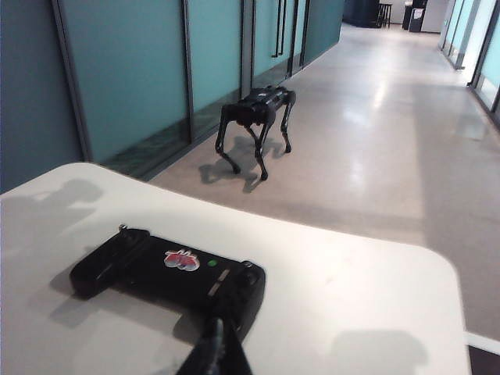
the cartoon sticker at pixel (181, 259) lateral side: left
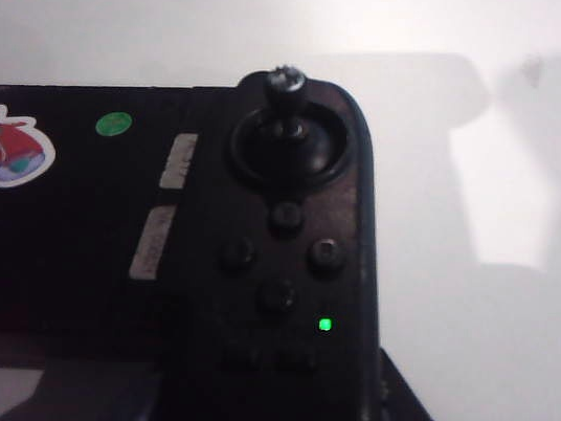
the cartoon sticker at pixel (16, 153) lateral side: left
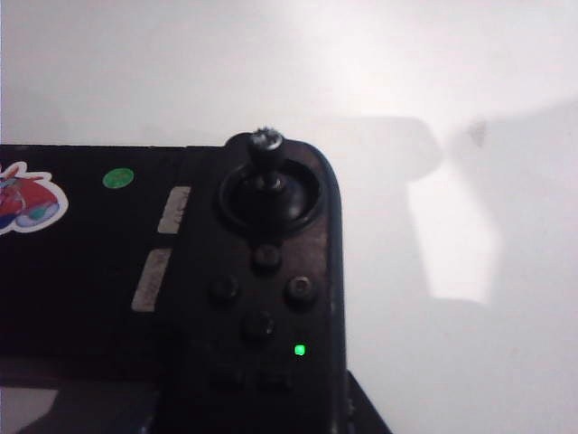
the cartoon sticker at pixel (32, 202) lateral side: left
